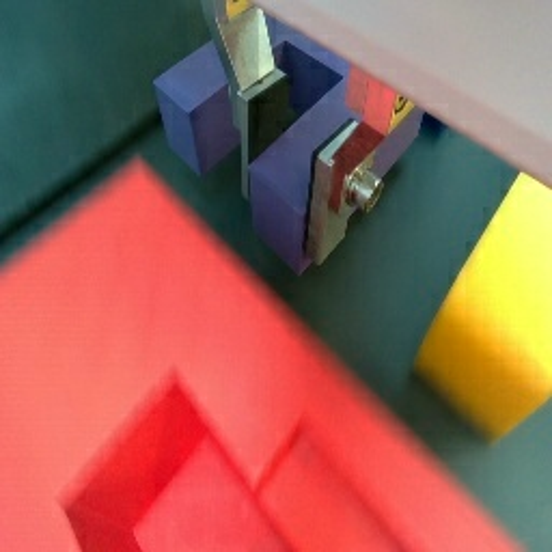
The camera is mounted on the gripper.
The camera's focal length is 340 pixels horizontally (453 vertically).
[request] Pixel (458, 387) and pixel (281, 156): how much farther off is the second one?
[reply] 0.9 in.
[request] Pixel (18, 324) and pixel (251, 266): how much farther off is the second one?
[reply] 2.9 in.
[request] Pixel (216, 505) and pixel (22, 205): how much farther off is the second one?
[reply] 2.9 in.
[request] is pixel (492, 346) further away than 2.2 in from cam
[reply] Yes.
